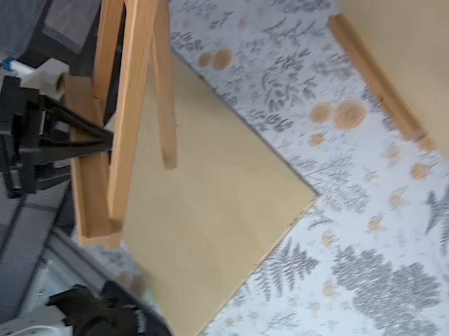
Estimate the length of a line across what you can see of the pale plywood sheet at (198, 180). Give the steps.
Physical size ≈ 28.8 cm
Edges: (129, 249), (250, 129)
Size in the image = √((250 - 129)² + (249 - 129)²) = 170 px
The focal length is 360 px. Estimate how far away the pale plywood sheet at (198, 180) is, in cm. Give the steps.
Distance = focal length · physical size / size in the image = 360 · 28.8 / 170 = 61.0 cm
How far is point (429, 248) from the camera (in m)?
0.41
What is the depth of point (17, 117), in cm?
31.4
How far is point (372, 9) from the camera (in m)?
0.42
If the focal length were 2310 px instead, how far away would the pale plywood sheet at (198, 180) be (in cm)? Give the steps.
Distance = focal length · physical size / size in the image = 2310 · 28.8 / 170 = 391.3 cm
